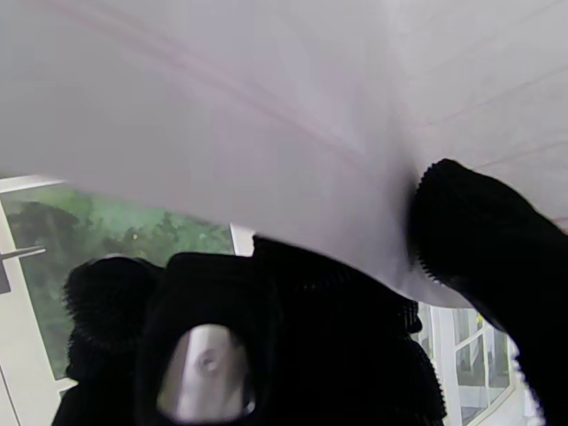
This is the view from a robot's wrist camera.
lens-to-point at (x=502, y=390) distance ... 29.0in
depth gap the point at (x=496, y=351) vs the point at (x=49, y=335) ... 13.5in
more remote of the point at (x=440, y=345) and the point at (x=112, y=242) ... the point at (x=440, y=345)
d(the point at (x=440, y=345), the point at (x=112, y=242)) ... 21.1in
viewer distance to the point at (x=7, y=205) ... 13.5in
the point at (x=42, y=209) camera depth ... 13.9in
